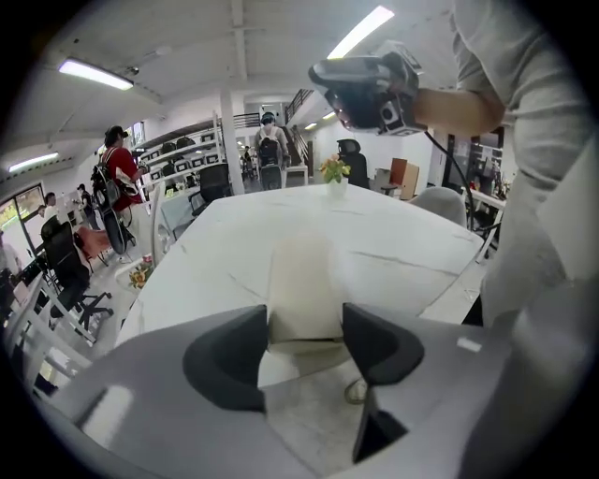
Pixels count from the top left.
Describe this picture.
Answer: A fisheye view past dark-tipped gripper jaws shows a white table with a small vase of flowers in a bright workspace, with people, office chairs and shelves around it.
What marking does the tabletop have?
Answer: It has thin grey, marble-like veins on a white surface.
Estimate how far point x=371, y=264 lies from point x=208, y=196 in the physical scene.
Answer: 7.8 ft
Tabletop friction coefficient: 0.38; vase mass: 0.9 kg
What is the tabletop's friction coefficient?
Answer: 0.38
Checking: how far is point x=181, y=225 from the flower pot @ x=334, y=172?
Answer: 9.0 ft
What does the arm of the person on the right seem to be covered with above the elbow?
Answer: Grey fabric
